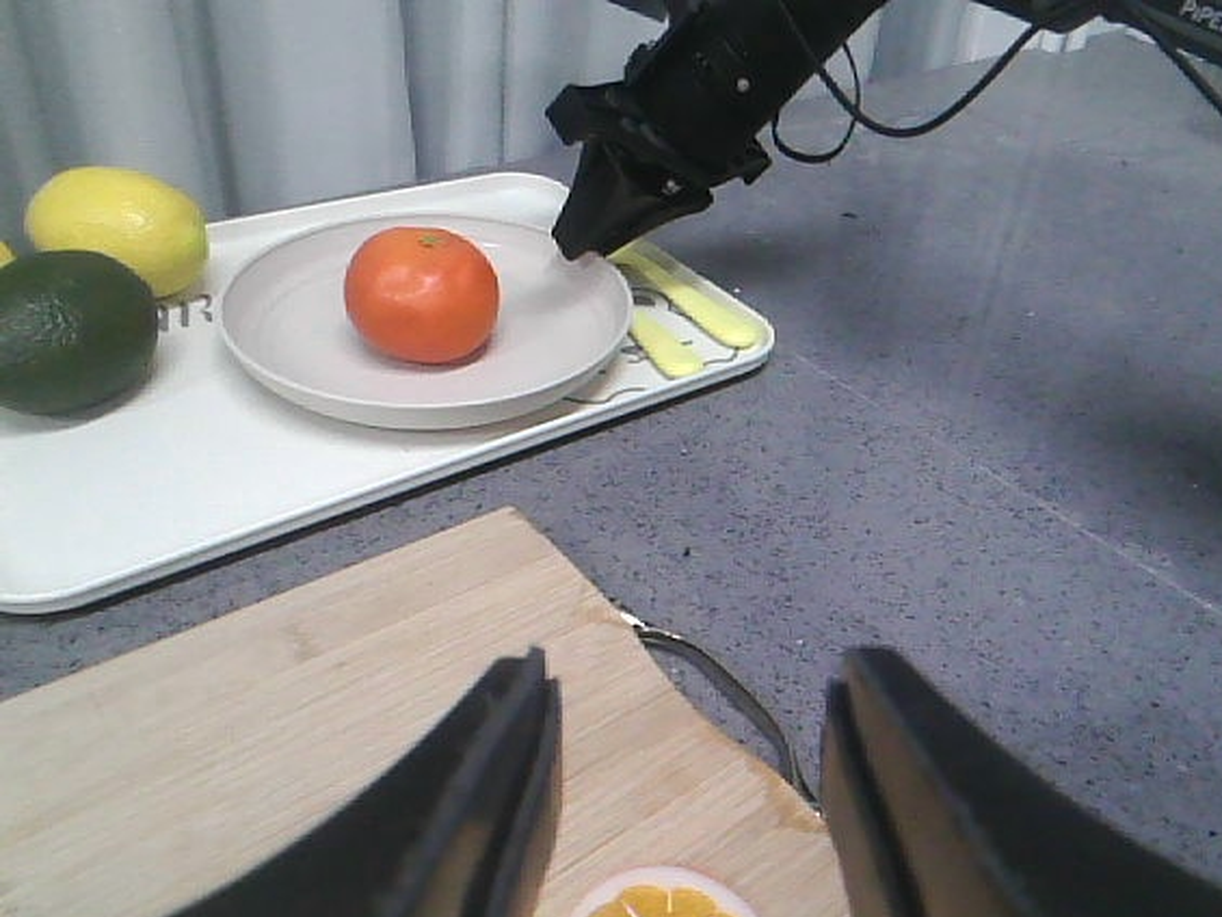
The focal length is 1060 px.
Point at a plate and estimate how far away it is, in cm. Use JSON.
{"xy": [286, 325], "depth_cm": 54.6}
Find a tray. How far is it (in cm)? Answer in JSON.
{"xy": [204, 466], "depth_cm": 44.8}
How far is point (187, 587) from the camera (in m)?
0.397
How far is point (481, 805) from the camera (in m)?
0.089
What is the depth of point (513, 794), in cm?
10.0
